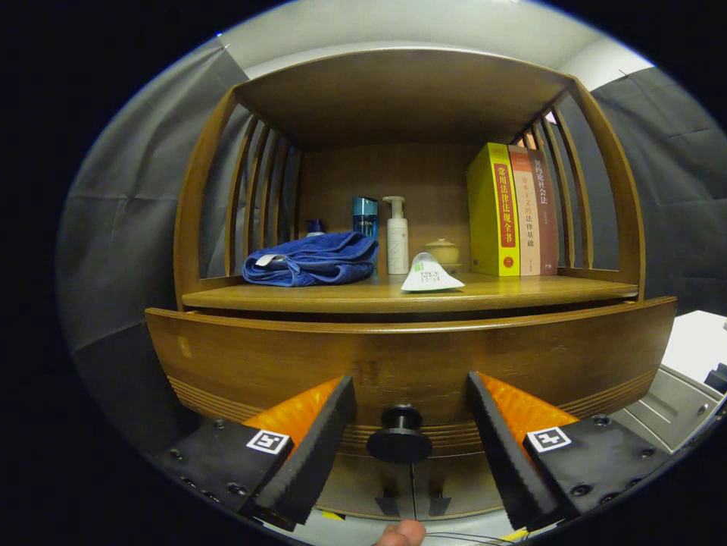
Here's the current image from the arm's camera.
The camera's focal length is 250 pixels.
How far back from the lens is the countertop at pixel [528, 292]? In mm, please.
Depth: 185 millimetres.

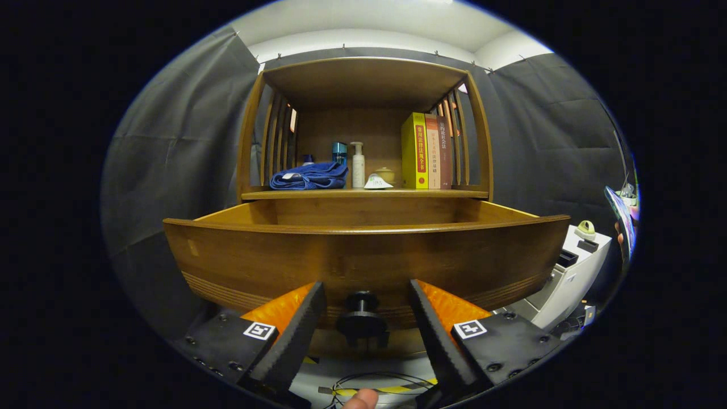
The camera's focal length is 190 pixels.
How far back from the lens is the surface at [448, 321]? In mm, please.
Depth: 79 millimetres.

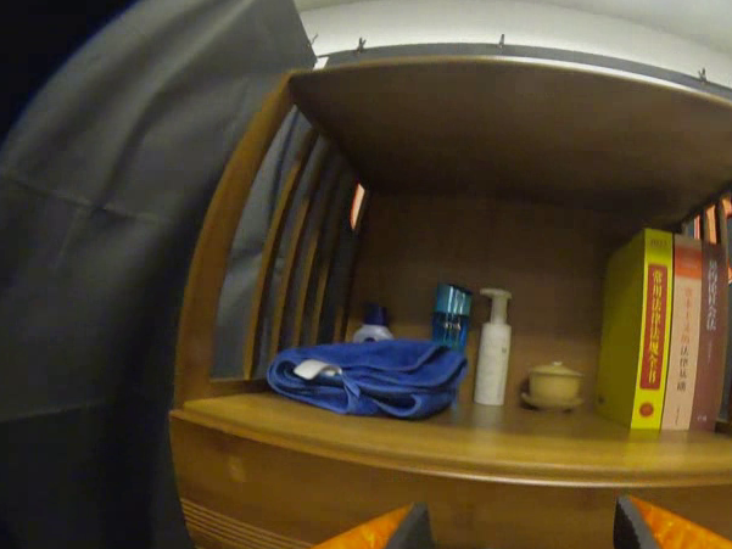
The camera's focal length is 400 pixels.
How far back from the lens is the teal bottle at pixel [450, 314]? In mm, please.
Depth: 554 millimetres.

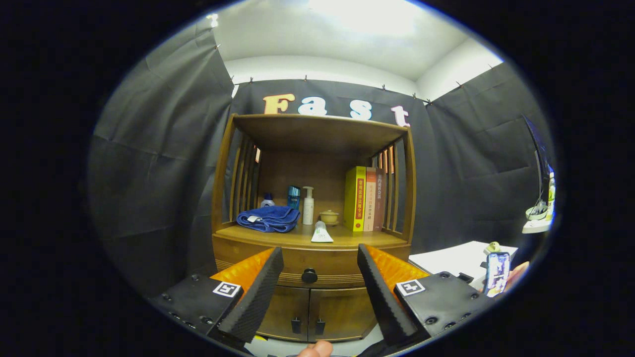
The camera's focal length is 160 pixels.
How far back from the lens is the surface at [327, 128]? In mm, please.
Depth: 499 millimetres.

